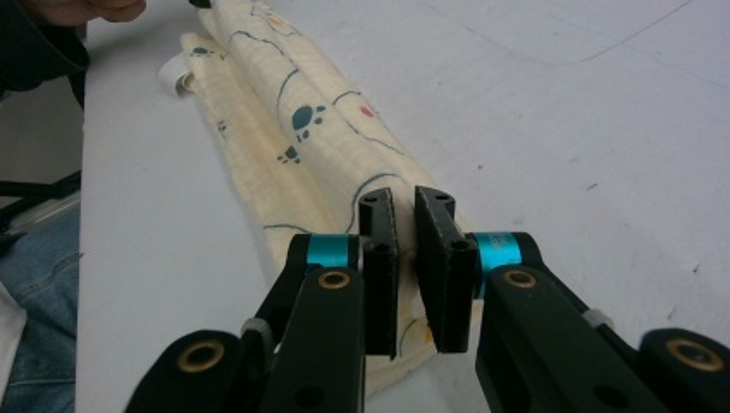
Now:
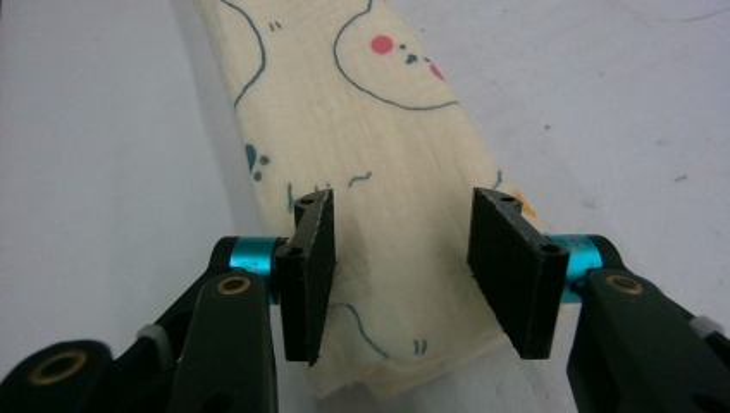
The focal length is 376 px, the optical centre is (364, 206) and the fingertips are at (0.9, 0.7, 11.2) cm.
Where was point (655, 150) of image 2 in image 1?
[568, 167]
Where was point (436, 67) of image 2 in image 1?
[393, 135]
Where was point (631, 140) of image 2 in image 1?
[548, 163]
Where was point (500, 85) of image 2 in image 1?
[439, 142]
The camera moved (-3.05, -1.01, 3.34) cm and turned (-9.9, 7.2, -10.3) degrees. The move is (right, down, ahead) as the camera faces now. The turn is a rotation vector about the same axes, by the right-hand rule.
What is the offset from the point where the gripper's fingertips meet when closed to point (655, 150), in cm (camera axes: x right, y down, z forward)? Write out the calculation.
In image 1: (568, 167)
Lens distortion: small
Without the rotation = (568, 167) rotated by (9.9, -7.2, 10.3) degrees = (524, 136)
Shift in x = 524 - 655 = -131 px
Pixels from centre = 524 - 364 = 160 px
Depth = (focal length * move right - pixels from centre * move ahead) / shift = (376 * (-3.05) - 160 * 3.34) / (-131) = (-1146.8 - 534.4) / (-131) = -1681.2 / (-131) = 12.8 cm
Right of the camera = (x - centre x) * depth / focal length = (655 - 364) * 12.8 / 376 = 9.9 cm
Down from the camera = (y - centre y) * depth / focal length = (150 - 206) * 12.8 / 376 = -1.9 cm
Offset = (right, down, depth) - fingertips = (9.9, -1.9, 12.8) - (0.9, 0.7, 11.2) = (9.0, -2.6, 1.6) cm
Between the fingers? no
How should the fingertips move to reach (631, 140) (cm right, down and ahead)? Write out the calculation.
In image 1: (548, 163)
Lens distortion: small
Without the rotation = (548, 163) rotated by (9.9, -7.2, 10.3) degrees = (507, 129)
Shift in x = 507 - 631 = -124 px
Pixels from centre = 507 - 364 = 143 px
Depth = (focal length * move right - pixels from centre * move ahead) / shift = (376 * (-3.05) - 143 * 3.34) / (-124) = (-1146.8 - 477.62) / (-124) = -1624.42 / (-124) = 13.1 cm
Right of the camera = (x - centre x) * depth / focal length = (631 - 364) * 13.1 / 376 = 9.3 cm
Down from the camera = (y - centre y) * depth / focal length = (140 - 206) * 13.1 / 376 = -2.3 cm
Offset = (right, down, depth) - fingertips = (9.3, -2.3, 13.1) - (0.9, 0.7, 11.2) = (8.4, -3.0, 1.9) cm
Between the fingers? no
